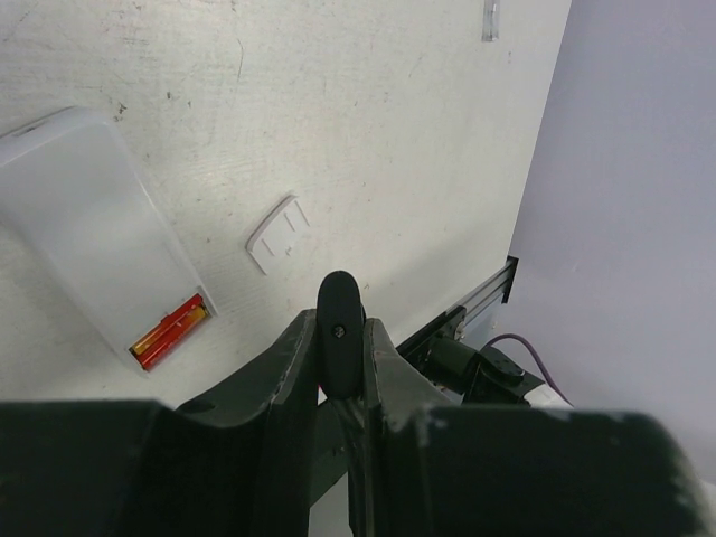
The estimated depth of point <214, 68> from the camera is 21.8 centimetres.
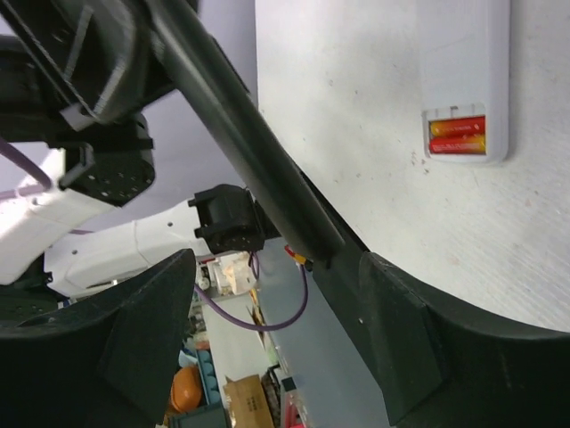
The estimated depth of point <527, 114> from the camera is 17.7 centimetres.
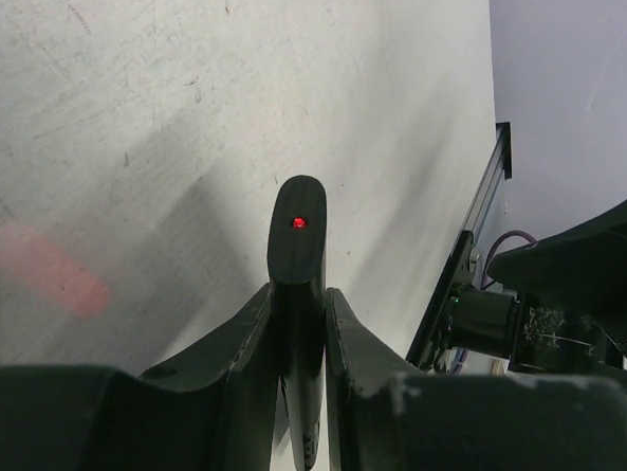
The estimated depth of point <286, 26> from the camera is 18.2 centimetres.
